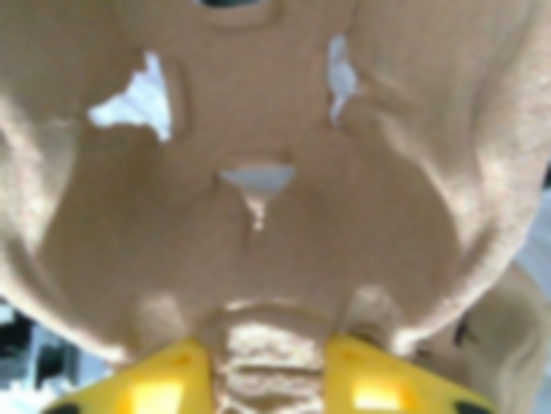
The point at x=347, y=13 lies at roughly 9 cm from the camera.
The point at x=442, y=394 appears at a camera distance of 7 cm.
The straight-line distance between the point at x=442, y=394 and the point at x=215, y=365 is 4 cm.
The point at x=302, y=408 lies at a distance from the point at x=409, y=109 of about 7 cm.
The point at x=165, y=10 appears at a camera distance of 9 cm.
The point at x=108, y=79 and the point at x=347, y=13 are 5 cm apart.
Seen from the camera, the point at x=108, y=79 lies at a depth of 9 cm.
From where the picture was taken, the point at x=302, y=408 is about 9 cm away.
